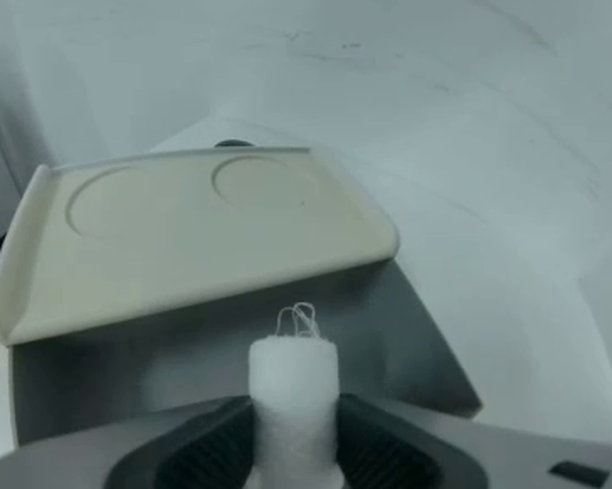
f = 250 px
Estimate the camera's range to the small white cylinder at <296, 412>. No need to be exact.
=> Roughly 9 cm.
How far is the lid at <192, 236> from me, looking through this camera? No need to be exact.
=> Roughly 13 cm.
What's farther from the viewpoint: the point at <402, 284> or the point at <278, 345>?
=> The point at <402, 284>.
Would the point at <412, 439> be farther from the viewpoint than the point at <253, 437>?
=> No.
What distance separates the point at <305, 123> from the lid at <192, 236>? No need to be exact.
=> Roughly 36 cm.
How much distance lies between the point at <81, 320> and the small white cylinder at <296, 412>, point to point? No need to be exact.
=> Roughly 11 cm.
